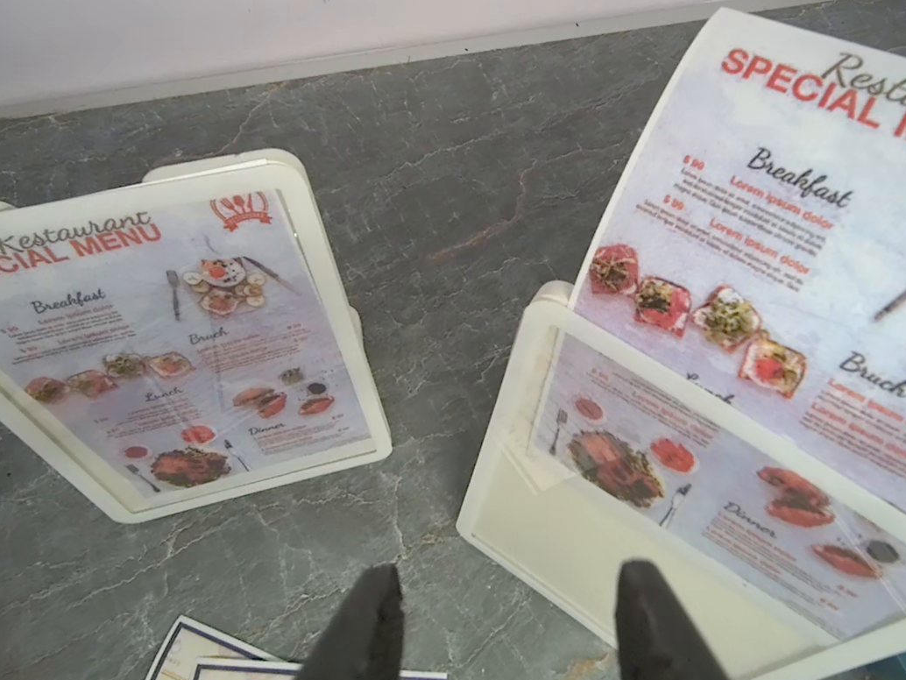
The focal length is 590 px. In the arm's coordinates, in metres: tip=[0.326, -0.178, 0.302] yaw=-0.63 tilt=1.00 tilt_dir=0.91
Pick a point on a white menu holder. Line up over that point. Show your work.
White menu holder: pixel (556, 533)
Where the gripper would land: (473, 627)
Error right in the picture ≈ 0.041 m
Error up in the picture ≈ 0.037 m
Picture right, in the arm's axes = (cos(yaw), sin(yaw)) = (cos(-0.63), sin(-0.63)) = (0.808, -0.589)
Picture up, in the arm's axes = (-sin(yaw), cos(yaw)) = (0.589, 0.808)
Move = error right × picture right + error up × picture up = 0.041 × (0.808, -0.589) + 0.037 × (0.589, 0.808) = (0.055, 0.006) m
Target = tip + move = (0.326, -0.178) + (0.055, 0.006) = (0.381, -0.172) m
Length of the move = √(0.055² + 0.006²) = 0.055 m
Lined up before the move (within 0.02 m)? 0.055 ≥ 0.02, so no
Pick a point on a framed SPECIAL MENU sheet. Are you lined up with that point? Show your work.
Framed SPECIAL MENU sheet: pixel (142, 318)
Where the gripper would land: (473, 627)
Error right in the picture ≈ -0.148 m
Error up in the picture ≈ 0.108 m
Picture right, in the arm's axes = (cos(yaw), sin(yaw)) = (cos(-0.63), sin(-0.63)) = (0.808, -0.589)
Picture up, in the arm's axes = (-sin(yaw), cos(yaw)) = (0.589, 0.808)
Move = error right × picture right + error up × picture up = -0.148 × (0.808, -0.589) + 0.108 × (0.589, 0.808) = (-0.056, 0.174) m
Target = tip + move = (0.326, -0.178) + (-0.056, 0.174) = (0.270, -0.004) m
Length of the move = √((-0.056)² + 0.174²) = 0.183 m
Lined up (within 0.02 m)? 0.183 ≥ 0.02, so no
